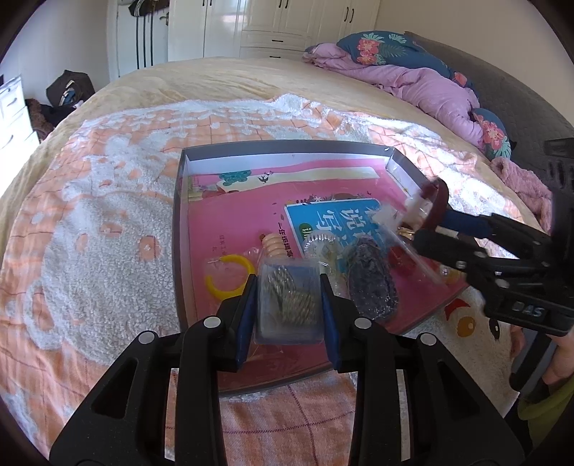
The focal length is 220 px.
Q: Could you estimate how far the spot at (351, 317) is from the camera (inches)?
A: 3.2 inches
Q: From the camera, how far is the spot at (308, 43) (inches)?
A: 72.4 inches
Q: At what distance from the camera does the spot at (373, 229) appear (inches)?
A: 8.7 inches
